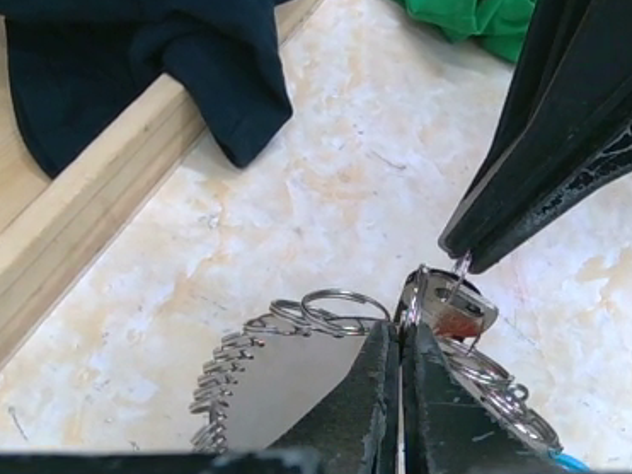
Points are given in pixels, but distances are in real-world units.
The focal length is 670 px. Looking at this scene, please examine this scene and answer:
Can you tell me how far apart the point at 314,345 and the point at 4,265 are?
0.201 metres

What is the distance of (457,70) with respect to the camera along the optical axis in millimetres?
502

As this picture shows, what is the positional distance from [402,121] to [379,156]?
39mm

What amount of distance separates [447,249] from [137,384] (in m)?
0.224

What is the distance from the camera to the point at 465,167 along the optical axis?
17.30 inches

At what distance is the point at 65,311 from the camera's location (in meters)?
0.359

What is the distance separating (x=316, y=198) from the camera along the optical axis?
41.5 centimetres

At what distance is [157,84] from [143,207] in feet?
0.232

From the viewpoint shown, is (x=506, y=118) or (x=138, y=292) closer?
(x=506, y=118)

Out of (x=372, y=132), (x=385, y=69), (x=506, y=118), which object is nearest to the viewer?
(x=506, y=118)

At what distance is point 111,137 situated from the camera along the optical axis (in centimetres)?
36.2

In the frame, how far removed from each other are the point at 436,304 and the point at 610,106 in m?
0.059

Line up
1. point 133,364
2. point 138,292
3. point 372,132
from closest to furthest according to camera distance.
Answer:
point 133,364, point 138,292, point 372,132

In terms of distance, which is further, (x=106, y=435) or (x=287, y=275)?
(x=287, y=275)

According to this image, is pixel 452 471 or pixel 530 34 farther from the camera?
pixel 530 34

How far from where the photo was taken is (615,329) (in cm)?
36.7

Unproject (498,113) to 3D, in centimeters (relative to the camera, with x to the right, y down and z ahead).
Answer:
(13.3, -9.0, 47.5)

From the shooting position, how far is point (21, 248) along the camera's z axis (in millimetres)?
318

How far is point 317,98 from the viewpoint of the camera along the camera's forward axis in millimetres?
471

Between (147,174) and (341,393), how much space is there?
1.018 ft

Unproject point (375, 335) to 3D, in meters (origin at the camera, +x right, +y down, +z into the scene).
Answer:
(0.012, 0.020, 0.137)

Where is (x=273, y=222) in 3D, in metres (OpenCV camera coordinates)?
(-0.024, -0.008, 0.402)

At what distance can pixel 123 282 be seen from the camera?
37.1 cm
